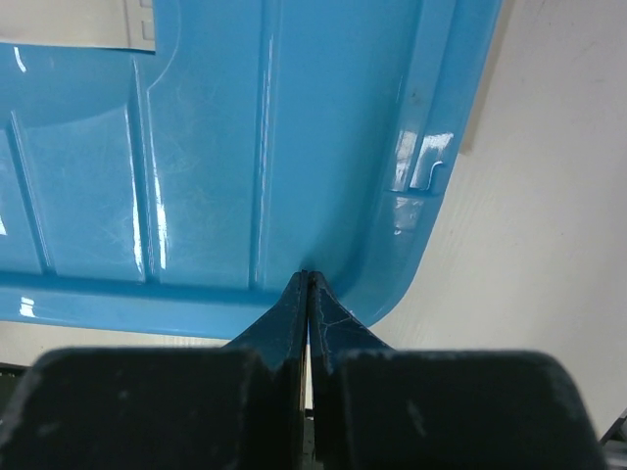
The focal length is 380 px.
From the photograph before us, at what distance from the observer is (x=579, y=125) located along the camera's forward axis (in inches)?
11.64

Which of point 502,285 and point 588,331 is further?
point 588,331

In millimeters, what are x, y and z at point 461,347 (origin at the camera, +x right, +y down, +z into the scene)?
(156, 116, 399)

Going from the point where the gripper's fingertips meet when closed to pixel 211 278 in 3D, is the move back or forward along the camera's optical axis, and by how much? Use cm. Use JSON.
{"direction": "forward", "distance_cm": 2.2}

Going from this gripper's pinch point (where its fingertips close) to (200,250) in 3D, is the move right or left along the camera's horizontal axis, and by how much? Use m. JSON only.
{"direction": "left", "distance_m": 0.048}

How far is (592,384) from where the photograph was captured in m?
0.422

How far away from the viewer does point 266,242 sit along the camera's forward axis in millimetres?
166

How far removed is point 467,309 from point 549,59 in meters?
0.227

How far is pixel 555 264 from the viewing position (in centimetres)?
35.3

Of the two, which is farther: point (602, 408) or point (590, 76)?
point (602, 408)

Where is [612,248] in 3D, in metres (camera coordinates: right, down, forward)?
(0.272, 0.011, 0.344)

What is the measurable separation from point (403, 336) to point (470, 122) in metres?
0.217

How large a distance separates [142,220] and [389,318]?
0.279 meters

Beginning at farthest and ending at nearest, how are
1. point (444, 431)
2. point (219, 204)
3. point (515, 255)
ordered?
1. point (515, 255)
2. point (219, 204)
3. point (444, 431)

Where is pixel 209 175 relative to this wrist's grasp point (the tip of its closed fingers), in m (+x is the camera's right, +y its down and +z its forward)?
(-0.042, -0.042, 0.010)

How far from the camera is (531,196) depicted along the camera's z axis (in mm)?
322

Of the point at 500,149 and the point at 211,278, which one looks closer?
the point at 211,278

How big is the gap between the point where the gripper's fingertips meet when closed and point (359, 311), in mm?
32

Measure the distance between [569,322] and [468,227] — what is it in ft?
0.531

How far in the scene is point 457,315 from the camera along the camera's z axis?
0.381 metres

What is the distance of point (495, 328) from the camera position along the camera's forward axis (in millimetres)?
388

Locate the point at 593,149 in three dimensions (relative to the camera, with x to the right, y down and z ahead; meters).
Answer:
(0.225, -0.070, 0.304)

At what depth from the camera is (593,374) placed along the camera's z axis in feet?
1.363

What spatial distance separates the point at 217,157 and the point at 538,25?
0.829ft

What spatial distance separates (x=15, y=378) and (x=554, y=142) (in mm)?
592

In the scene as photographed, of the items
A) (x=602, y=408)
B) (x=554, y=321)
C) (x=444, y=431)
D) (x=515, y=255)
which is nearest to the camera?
(x=444, y=431)

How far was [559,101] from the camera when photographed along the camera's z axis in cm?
28.8
